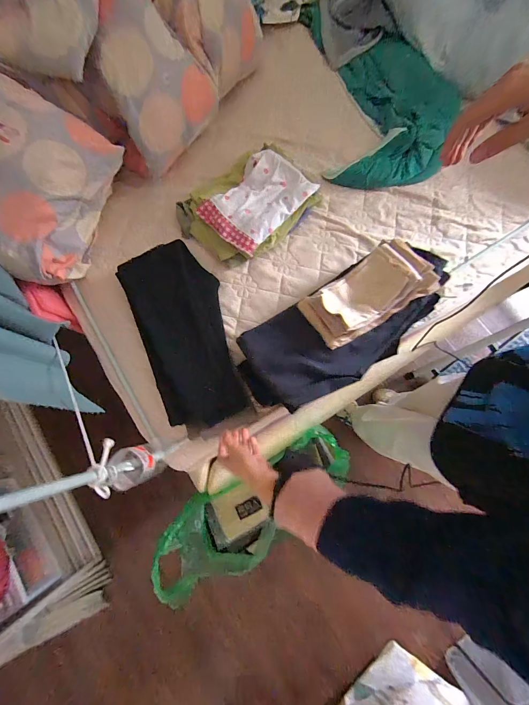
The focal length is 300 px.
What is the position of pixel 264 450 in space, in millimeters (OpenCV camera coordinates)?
(1, 279, 855)

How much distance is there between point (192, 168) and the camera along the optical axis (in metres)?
0.850

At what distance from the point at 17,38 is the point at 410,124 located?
90.7 cm

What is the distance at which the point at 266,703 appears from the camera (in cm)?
108.0

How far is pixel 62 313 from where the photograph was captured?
0.763 meters

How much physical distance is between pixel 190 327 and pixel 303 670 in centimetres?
137.2

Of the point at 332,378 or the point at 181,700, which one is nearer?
the point at 332,378

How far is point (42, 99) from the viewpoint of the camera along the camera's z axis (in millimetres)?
625

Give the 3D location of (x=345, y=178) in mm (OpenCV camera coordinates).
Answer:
(212, -454, 783)

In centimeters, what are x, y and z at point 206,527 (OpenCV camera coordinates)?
(-17.7, 53.7, 92.0)

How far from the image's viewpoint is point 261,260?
2.497 feet

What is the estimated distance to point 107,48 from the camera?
61.3 centimetres

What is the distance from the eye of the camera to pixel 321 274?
75.6 cm

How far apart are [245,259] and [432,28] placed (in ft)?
2.619

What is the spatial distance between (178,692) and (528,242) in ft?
6.053

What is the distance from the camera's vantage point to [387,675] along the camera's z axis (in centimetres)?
104.1

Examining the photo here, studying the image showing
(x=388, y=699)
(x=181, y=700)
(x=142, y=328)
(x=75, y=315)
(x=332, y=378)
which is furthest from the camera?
(x=181, y=700)

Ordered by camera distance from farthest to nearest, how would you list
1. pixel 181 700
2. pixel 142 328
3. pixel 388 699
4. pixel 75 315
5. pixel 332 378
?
pixel 181 700 → pixel 388 699 → pixel 75 315 → pixel 142 328 → pixel 332 378

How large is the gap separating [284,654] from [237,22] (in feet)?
6.989

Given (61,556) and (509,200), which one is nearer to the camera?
(509,200)

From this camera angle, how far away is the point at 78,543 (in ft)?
3.650

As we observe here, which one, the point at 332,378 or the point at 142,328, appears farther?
the point at 142,328

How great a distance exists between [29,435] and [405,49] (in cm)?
181.8
